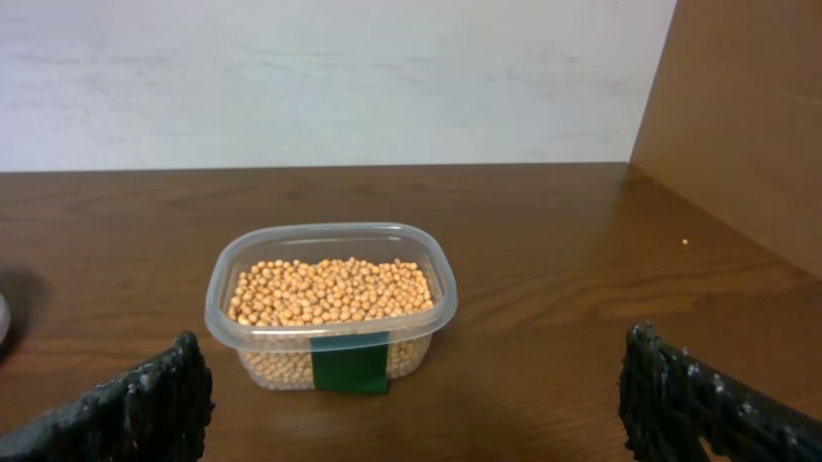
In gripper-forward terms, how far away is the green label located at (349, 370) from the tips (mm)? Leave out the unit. 129
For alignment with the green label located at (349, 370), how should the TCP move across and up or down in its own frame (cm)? left by 3.7, down by 11.8
